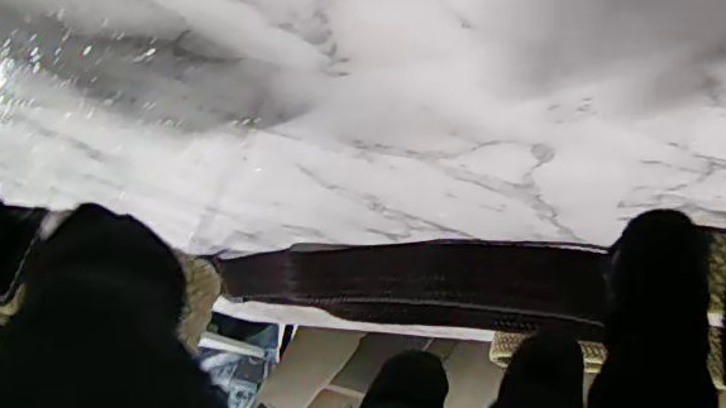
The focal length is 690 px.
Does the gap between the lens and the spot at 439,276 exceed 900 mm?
no

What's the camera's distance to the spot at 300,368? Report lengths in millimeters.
1070 mm

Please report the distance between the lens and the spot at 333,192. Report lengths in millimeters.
333 mm

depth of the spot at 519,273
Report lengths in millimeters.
322 mm

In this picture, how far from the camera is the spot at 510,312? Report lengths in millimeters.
333 mm

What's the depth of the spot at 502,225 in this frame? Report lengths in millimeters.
313 mm

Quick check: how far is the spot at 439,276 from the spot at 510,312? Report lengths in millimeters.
42 mm

